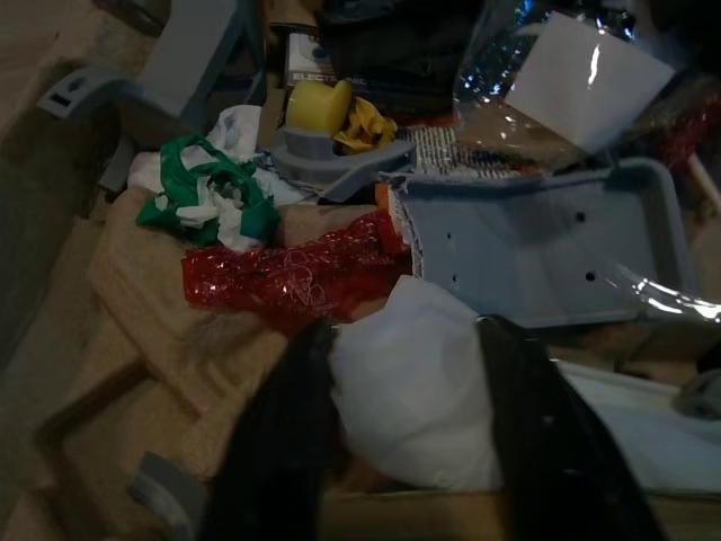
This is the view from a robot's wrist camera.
Question: How far is the point at (196, 32) from me, looking through this camera? Tell me briefly.
Answer: Depth: 17.9 centimeters.

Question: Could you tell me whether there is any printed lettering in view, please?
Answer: Yes, there is some printed lettering near the top of the photo.

Question: What's the camera depth reading for the grey plastic tray at (541, 254)? Tell me briefly.
Answer: Somewhere near 14.7 centimeters.

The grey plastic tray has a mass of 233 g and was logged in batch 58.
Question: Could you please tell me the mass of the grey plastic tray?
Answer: The grey plastic tray has a mass of 233 g.

Question: Report the depth value at the white crumpled wad at (418, 389). Tell me briefly.
Answer: About 9.4 centimeters from the camera.

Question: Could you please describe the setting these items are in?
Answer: It is a dimly lit jumble of mixed waste, with moulded brown cardboard-like material beneath some of it.

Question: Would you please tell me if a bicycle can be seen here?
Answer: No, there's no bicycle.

Question: Of the red wrapper at (288, 276) and the point at (328, 94), which is a longer way from the camera? Tell me briefly.
Answer: I think the point at (328, 94).

